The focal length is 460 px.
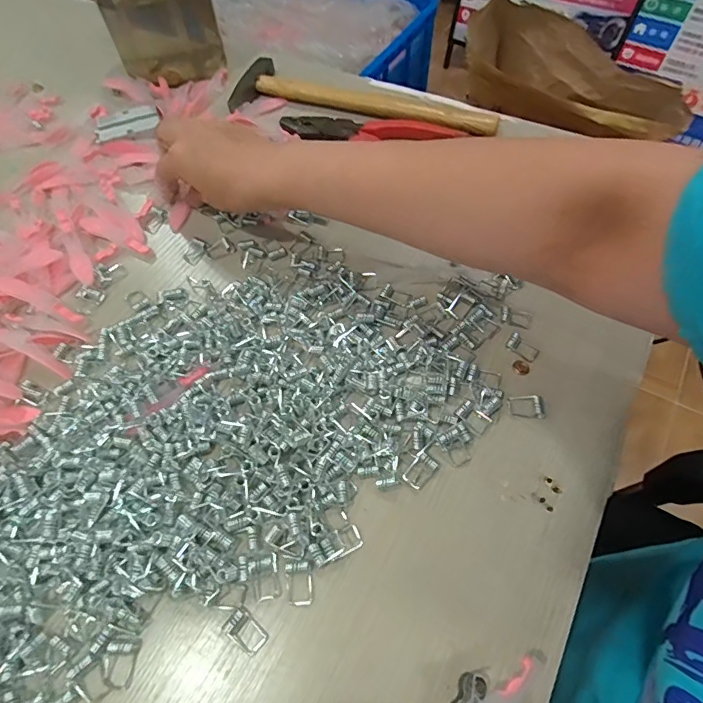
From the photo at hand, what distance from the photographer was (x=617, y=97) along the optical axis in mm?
881

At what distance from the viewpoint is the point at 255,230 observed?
15.86 inches

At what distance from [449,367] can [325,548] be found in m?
0.14

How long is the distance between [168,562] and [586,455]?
259 mm

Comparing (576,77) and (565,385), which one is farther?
(576,77)

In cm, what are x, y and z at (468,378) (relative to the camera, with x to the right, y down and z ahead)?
(8.0, 1.9, 31.6)

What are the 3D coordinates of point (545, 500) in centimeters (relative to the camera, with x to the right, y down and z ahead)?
(11.8, 9.0, 28.1)

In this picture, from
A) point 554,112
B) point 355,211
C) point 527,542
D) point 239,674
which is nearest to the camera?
point 239,674

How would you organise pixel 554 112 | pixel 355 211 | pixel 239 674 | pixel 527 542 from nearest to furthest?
pixel 239 674
pixel 527 542
pixel 355 211
pixel 554 112

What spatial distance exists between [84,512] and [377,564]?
0.18 meters

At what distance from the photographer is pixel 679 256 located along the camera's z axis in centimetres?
20.0

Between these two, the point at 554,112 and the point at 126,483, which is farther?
the point at 554,112

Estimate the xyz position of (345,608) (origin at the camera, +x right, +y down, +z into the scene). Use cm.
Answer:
(-0.3, 14.4, 25.9)

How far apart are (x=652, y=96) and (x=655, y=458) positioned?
2.368 feet

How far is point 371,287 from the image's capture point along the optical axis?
0.36 metres

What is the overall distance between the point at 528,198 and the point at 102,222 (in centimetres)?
35.4

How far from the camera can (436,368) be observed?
320mm

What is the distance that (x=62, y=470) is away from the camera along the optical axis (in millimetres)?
294

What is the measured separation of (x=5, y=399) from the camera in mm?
315

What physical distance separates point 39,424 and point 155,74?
41.4 centimetres

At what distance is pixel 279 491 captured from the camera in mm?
286

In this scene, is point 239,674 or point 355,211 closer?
point 239,674

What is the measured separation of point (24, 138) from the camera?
47.9 cm
